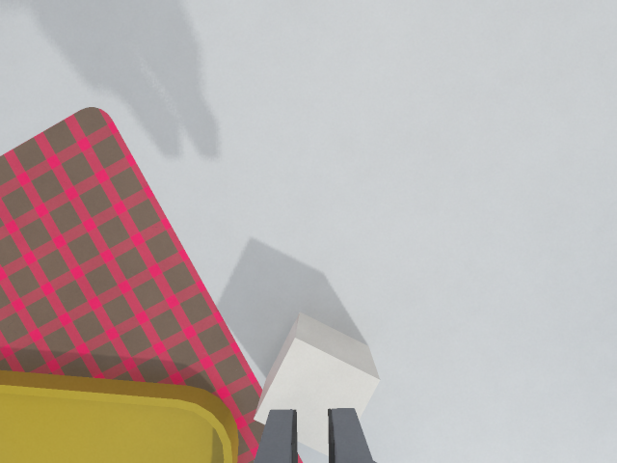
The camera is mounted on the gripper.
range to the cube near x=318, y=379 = 22.2 cm
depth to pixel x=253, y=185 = 26.9 cm
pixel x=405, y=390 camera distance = 27.5 cm
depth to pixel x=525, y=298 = 26.8 cm
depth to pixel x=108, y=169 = 27.0 cm
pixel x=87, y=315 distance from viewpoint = 27.8 cm
